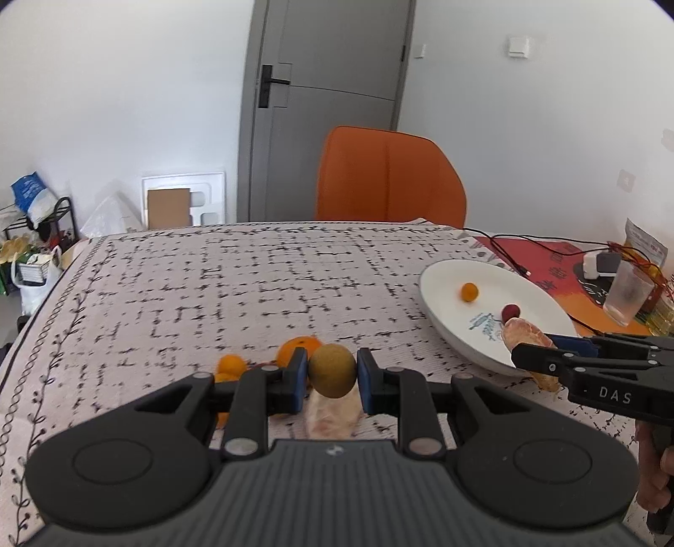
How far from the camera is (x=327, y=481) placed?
49mm

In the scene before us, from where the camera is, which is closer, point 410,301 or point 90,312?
point 90,312

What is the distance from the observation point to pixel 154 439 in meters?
0.05

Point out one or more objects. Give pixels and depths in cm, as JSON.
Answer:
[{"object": "brown fruit", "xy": [332, 369], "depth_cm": 12.9}, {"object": "tablecloth", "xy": [253, 286], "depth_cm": 34.7}]

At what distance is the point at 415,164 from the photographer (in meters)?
0.85

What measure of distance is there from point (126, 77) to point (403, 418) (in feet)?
5.93

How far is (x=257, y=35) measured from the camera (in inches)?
46.26

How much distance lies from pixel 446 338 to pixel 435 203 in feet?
2.23

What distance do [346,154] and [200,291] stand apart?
54.9cm

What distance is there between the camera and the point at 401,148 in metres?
0.84

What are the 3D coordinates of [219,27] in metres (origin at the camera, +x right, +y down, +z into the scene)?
(-0.569, -1.259, 1.094)

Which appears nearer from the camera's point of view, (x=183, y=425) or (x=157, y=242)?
(x=183, y=425)

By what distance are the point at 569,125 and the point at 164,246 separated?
111.9 cm

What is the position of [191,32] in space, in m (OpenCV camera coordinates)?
(-0.709, -1.229, 1.061)

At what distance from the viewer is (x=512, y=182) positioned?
98.6cm

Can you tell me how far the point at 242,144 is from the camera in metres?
1.48

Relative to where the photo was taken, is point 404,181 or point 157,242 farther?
point 404,181

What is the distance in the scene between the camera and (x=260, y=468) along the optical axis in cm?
5.2
